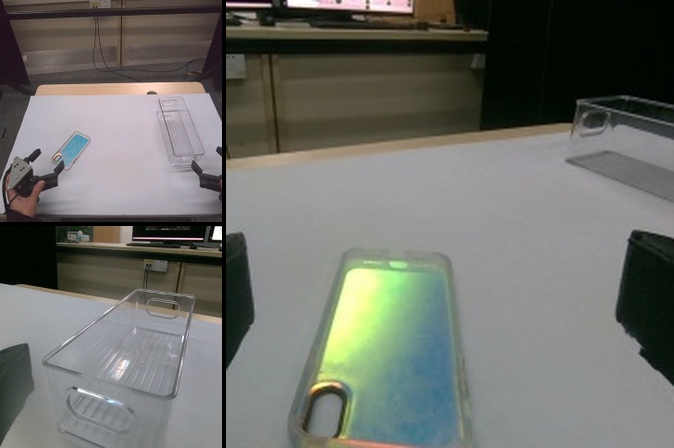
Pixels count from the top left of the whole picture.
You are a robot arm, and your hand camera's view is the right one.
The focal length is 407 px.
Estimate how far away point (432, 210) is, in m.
0.364
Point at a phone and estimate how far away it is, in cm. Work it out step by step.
Position in the image: (395, 359)
Endpoints: (312, 348), (460, 348)
Size in the image = 460 - 312 = 148 px
Physical size ≈ 7.9 cm
Depth = focal length * physical size / size in the image = 407 * 7.9 / 148 = 21.7 cm
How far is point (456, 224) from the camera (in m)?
0.341
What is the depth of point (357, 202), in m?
0.368
